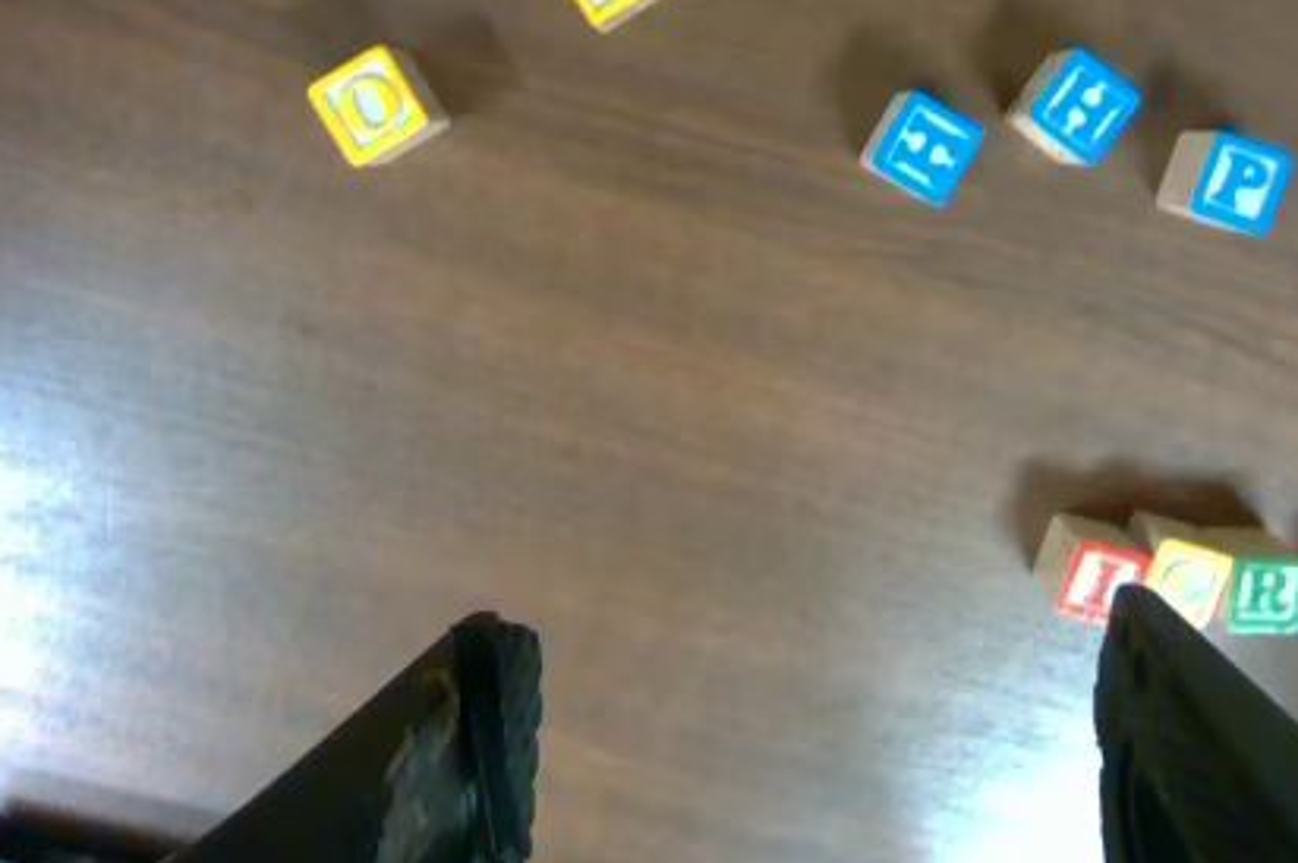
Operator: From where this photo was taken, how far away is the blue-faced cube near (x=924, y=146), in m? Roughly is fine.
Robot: 0.35
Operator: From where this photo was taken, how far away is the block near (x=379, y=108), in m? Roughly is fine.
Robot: 0.34
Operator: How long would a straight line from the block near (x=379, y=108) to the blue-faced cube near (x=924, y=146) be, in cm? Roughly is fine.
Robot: 18
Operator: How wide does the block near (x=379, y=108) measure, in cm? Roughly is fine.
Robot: 4
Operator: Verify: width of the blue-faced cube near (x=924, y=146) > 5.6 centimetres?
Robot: no
